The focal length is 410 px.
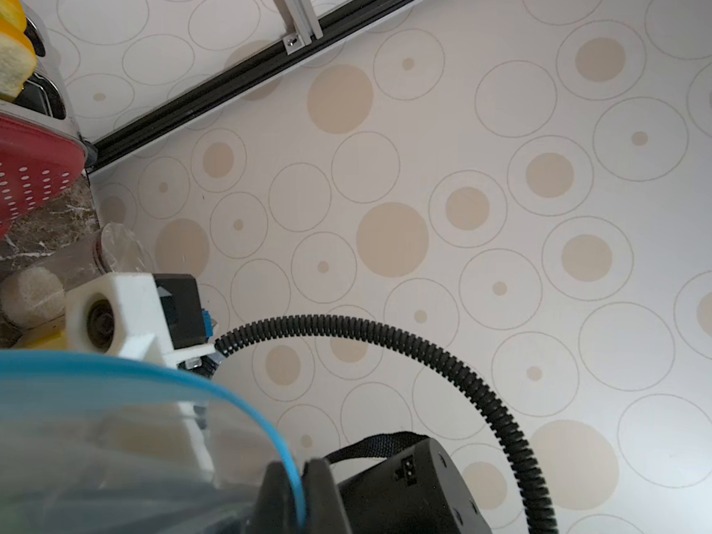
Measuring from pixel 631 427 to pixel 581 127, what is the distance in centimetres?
36.6

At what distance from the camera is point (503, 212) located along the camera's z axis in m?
0.61

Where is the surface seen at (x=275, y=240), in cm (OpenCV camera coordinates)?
(-13.3, -4.2, 65.5)

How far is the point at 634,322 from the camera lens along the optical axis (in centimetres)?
58.7

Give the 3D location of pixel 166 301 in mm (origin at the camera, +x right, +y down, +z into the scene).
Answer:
(-81, 14, 166)

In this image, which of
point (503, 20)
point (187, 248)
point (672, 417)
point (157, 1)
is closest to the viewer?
point (157, 1)

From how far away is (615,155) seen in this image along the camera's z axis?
59.5 centimetres

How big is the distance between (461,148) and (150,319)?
551mm

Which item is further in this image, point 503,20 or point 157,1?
point 503,20

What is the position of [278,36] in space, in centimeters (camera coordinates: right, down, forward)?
(-12.4, -34.1, 62.3)

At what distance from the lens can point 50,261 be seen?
423 mm

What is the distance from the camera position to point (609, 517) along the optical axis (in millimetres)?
585

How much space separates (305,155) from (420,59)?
0.718ft

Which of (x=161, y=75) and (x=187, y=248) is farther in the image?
(x=187, y=248)

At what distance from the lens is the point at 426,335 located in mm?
622

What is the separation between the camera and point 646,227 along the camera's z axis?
0.59m

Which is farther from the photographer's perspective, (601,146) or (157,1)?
(601,146)

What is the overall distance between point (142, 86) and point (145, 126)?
0.08 m

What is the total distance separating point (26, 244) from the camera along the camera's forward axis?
0.47m

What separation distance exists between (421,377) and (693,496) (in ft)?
1.07

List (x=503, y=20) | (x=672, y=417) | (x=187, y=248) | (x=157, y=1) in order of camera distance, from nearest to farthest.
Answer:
(x=157, y=1), (x=672, y=417), (x=503, y=20), (x=187, y=248)

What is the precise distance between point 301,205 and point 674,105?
0.51 meters

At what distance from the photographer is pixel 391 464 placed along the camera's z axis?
0.19m
